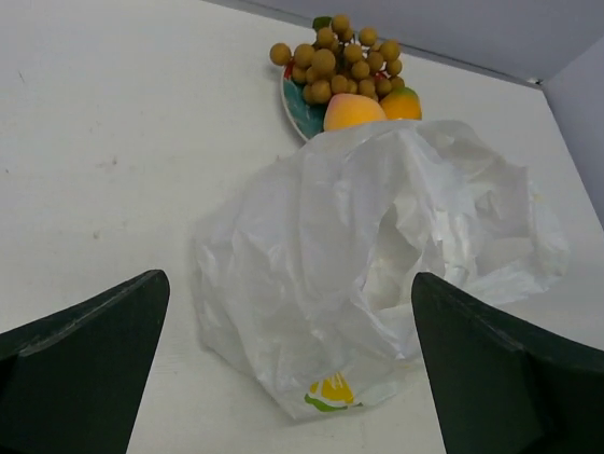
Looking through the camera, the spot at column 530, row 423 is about 7 cm away.
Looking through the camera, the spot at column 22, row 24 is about 48 cm away.
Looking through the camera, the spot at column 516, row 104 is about 81 cm away.
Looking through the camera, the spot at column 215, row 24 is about 60 cm away.
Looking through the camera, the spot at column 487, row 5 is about 71 cm away.
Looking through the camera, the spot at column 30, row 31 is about 48 cm away.
